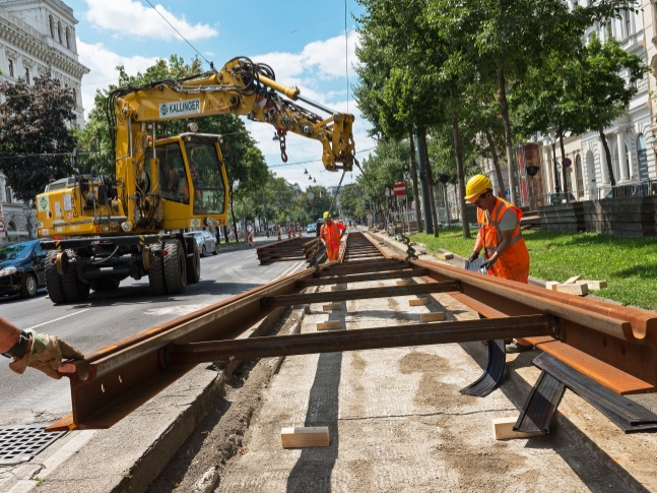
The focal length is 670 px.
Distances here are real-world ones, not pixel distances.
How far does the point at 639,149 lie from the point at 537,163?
1579 cm

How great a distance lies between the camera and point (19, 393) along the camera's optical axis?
605 centimetres

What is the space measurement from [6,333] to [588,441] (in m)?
2.90

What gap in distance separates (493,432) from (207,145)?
12720 mm

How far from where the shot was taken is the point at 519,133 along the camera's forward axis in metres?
32.4

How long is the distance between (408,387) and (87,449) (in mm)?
2459

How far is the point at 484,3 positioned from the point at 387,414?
1296cm

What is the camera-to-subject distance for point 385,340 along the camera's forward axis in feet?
11.0

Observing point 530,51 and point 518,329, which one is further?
point 530,51

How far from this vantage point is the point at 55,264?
13.9m

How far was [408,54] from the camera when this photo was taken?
20.8 meters

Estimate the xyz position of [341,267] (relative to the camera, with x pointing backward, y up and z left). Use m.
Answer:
(-10.42, -0.33, -0.20)

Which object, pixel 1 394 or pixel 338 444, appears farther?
pixel 1 394

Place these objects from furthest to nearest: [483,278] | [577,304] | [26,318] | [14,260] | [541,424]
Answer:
[14,260]
[26,318]
[483,278]
[541,424]
[577,304]

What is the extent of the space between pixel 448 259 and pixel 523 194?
47.9 m

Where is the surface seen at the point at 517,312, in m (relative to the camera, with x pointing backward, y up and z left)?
(-4.38, -0.42, -1.21)

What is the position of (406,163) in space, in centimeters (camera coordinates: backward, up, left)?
(-4139, 510, -477)

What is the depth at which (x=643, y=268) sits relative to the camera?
983 cm

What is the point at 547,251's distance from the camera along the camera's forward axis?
49.3 ft

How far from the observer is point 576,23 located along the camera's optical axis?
50.8 feet

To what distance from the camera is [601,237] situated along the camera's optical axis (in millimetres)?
16588

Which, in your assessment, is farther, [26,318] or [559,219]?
[559,219]

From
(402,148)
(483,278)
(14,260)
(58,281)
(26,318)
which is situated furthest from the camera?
(402,148)
